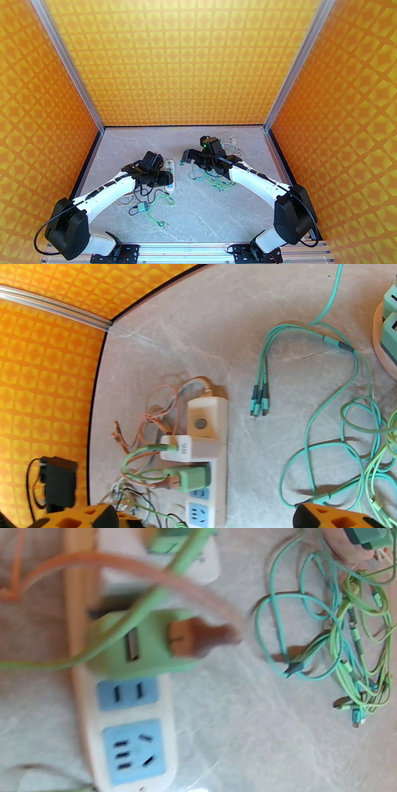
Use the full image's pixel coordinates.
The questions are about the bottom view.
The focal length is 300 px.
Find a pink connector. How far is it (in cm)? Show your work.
Location: (200, 634)
Edge pixels: (202, 619), (202, 658)
Size in the image = 658 - 619 = 39 px
Physical size ~ 1.4 cm
Depth = focal length * physical size / size in the image = 300 * 1.4 / 39 = 10.8 cm
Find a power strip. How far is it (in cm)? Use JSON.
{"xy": [133, 757], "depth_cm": 16.1}
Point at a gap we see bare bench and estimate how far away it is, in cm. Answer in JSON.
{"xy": [274, 753], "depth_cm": 23.8}
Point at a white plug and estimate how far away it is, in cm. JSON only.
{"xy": [117, 537], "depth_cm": 9.8}
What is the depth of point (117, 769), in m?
0.158
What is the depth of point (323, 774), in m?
0.271
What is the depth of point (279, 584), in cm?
23.0
